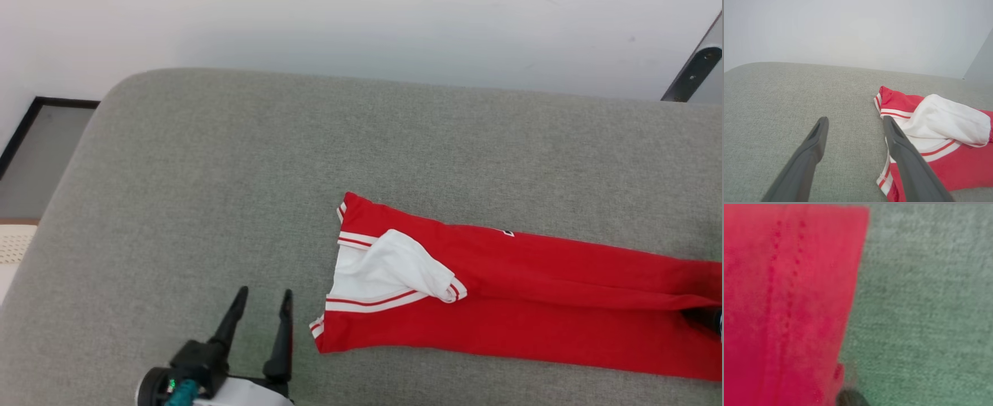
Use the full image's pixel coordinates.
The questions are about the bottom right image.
<question>what's the real distance the surface at <772, 338> to the surface at <924, 391>
Options: 4.3 centimeters | 6.3 centimeters</question>
<answer>4.3 centimeters</answer>
<question>i need the depth for the surface at <781, 281>
Options: 2.0 centimeters | 8.2 centimeters | 4.0 centimeters</question>
<answer>8.2 centimeters</answer>
<question>If I'm looking through this camera, how far away is the stitched hem at <789, 299>?
Options: 4.9 centimeters | 23.3 centimeters | 8.2 centimeters | 13.9 centimeters</question>
<answer>8.2 centimeters</answer>
<question>Please report the distance between the lens and the surface at <858, 286>.
Options: 9.2 centimeters | 20.0 centimeters</question>
<answer>9.2 centimeters</answer>
<question>How far does the surface at <924, 391> lie from the point of view of this shot?
Options: 9.6 centimeters | 14.4 centimeters</question>
<answer>9.6 centimeters</answer>
<question>How far away does the surface at <991, 250> sit from the point where this was shot?
Options: 19.6 centimeters | 9.7 centimeters</question>
<answer>9.7 centimeters</answer>
<question>Where along the depth axis is the surface at <983, 382>, counting from the camera?
Options: 17.6 centimeters | 9.8 centimeters</question>
<answer>9.8 centimeters</answer>
